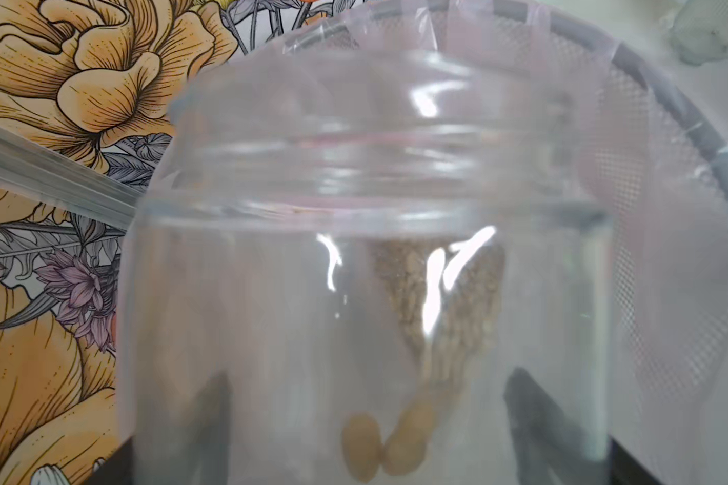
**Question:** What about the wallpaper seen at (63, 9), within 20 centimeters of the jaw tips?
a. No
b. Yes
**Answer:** a

